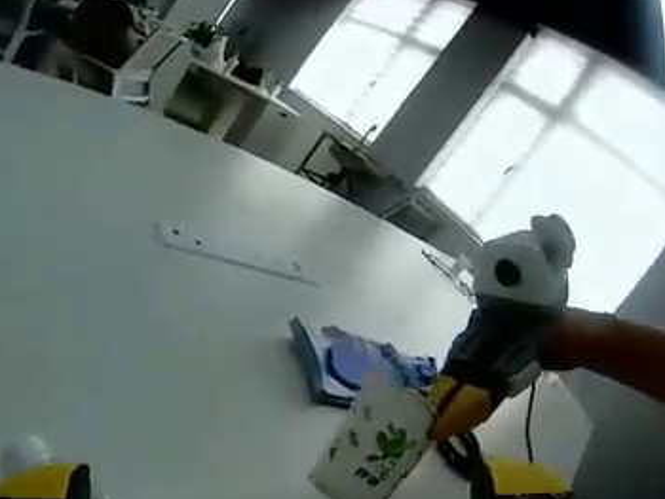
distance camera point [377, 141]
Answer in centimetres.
approximately 350.8 centimetres
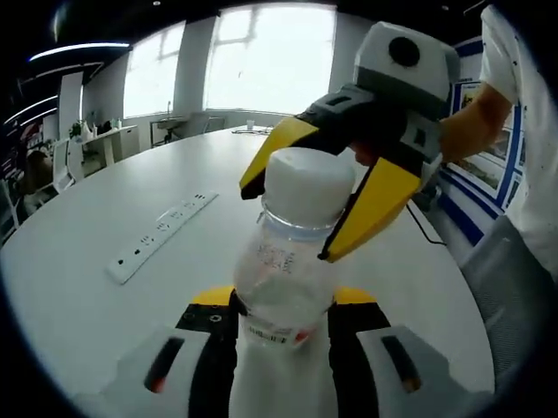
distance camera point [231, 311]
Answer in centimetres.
approximately 8.5 centimetres
